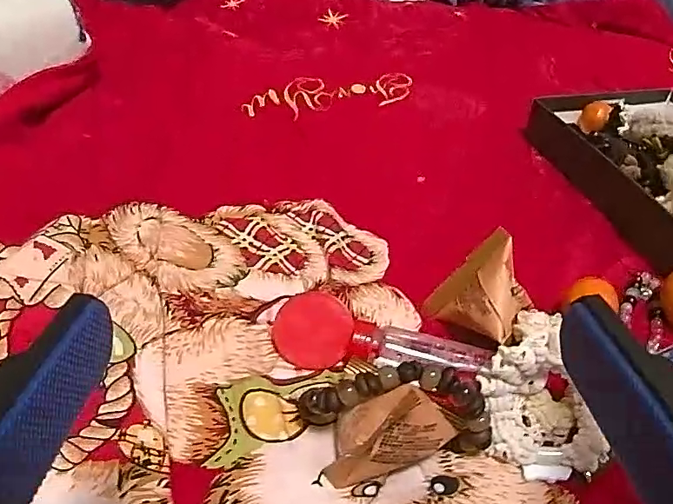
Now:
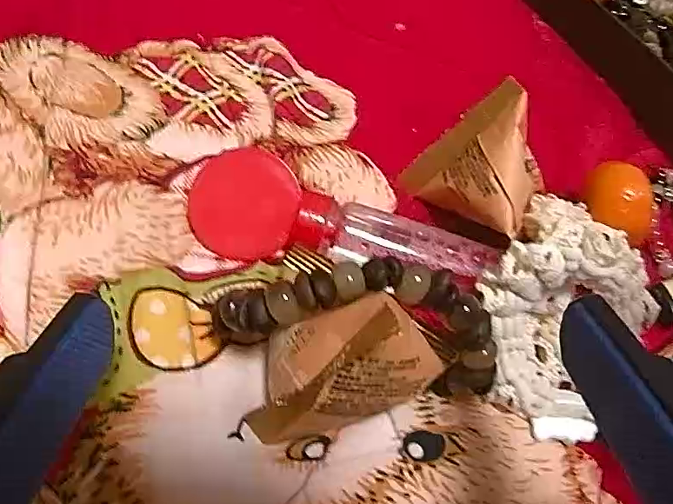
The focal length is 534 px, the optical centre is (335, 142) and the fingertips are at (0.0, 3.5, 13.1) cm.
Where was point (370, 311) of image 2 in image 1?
[402, 393]
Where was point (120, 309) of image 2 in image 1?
[233, 405]
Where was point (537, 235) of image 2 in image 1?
[521, 339]
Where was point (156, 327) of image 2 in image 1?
[259, 414]
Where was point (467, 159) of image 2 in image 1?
[470, 289]
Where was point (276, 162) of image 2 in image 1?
[332, 299]
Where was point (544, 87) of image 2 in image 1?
[537, 219]
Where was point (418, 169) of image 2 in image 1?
[437, 298]
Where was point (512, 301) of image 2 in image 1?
[501, 386]
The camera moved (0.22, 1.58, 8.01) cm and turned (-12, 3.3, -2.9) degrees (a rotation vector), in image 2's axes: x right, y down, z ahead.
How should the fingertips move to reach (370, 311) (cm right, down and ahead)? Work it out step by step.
In image 1: (402, 393)
Lens distortion: too large to triangulate
Depth by eye ≈ 11.4 cm
Right of the camera = (x − centre x) × depth ÷ focal length = (370 − 335) × 11.4 ÷ 534 = 0.7 cm
Down from the camera = (y − centre y) × depth ÷ focal length = (311 − 142) × 11.4 ÷ 534 = 3.6 cm
Offset = (right, down, depth) − fingertips = (0.7, 3.6, 11.4) − (0.0, 3.5, 13.1) = (0.7, 0.1, -1.7) cm
Between the fingers? yes
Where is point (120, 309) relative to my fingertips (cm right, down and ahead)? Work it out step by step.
In image 1: (233, 405)
Lens distortion: noticeable, but triangulation still works here
With the camera's turn undone = (233, 405) rotated by (12, -3.3, 2.9) degrees = (200, 274)
Parallax in x = 200 − 120 = 80 px
Pixels from centre = 200 − 335 = -135 px
Depth = (focal length × move right − pixels from centre × move ahead) ÷ parallax = (534 × 0.22 − (-135) × 8.01) ÷ 80 = (117.48 − (-1081.35)) ÷ 80 = 1198.83 ÷ 80 = 15.0 cm
Right of the camera ≈ -6.7 cm
Down from the camera ≈ 5.2 cm
Offset = (right, down, depth) − fingertips = (-6.7, 5.2, 15.0) − (0.0, 3.5, 13.1) = (-6.7, 1.7, 1.9) cm
Between the fingers? no
